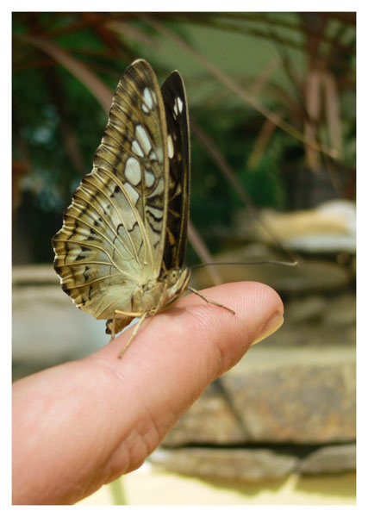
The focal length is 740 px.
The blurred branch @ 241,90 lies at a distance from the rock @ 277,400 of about 360 millimetres.
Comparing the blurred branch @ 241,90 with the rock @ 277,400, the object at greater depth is the rock.
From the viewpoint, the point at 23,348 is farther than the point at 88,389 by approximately 485 millimetres.
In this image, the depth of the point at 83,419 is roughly 439 millimetres.
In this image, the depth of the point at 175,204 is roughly 480 millimetres.
